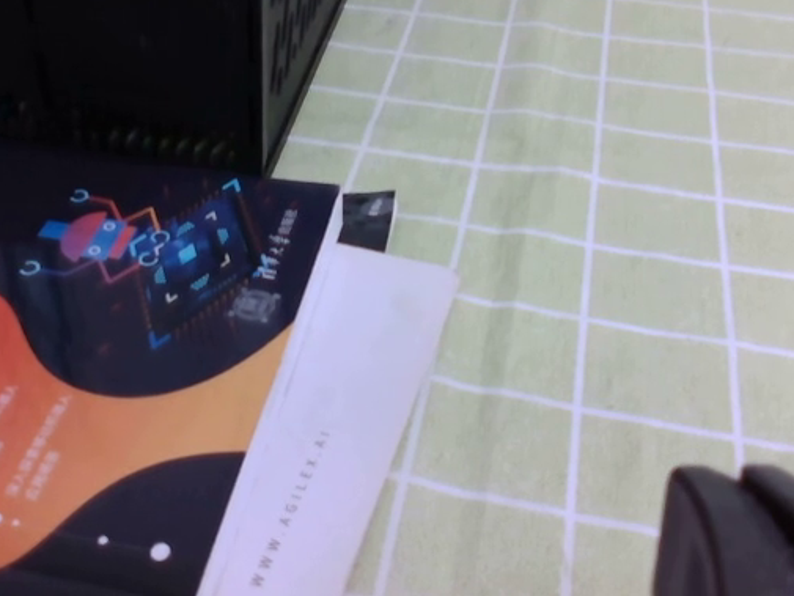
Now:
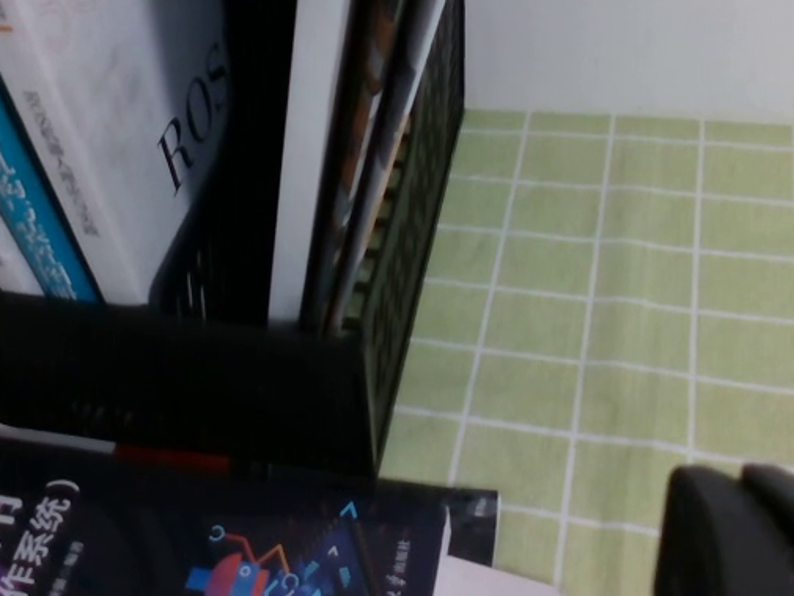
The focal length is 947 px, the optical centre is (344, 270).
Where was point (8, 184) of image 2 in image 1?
out of view
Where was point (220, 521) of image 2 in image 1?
[85, 186]
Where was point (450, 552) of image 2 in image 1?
[340, 240]
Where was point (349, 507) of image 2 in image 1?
[233, 182]
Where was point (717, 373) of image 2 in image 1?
[624, 123]
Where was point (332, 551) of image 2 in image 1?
[210, 215]
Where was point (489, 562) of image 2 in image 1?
[382, 250]
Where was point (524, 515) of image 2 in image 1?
[421, 221]
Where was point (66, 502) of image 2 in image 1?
out of view
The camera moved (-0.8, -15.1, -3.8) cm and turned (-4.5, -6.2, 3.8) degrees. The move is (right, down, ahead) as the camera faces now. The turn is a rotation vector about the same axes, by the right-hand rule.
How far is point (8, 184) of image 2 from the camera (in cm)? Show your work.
Match in image 1: out of view, so can't triangulate
Depth by eye: about 32.6 cm
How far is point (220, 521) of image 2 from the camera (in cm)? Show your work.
Match in image 1: (85, 186)
Lens distortion: small
Corrected for the turn = (85, 186) rotated by (4.5, 6.2, -3.8) degrees = (183, 127)
Disparity in y = 127 - 521 = -394 px
Pixels from centre = 127 - 270 = -143 px
Depth = (focal length * move down - pixels from centre * move ahead) / disparity = (947 * (-15.1) - (-143) * (-3.8)) / (-394) = (-14299.7 - 543.4) / (-394) = -14843.1 / (-394) = 37.7 cm
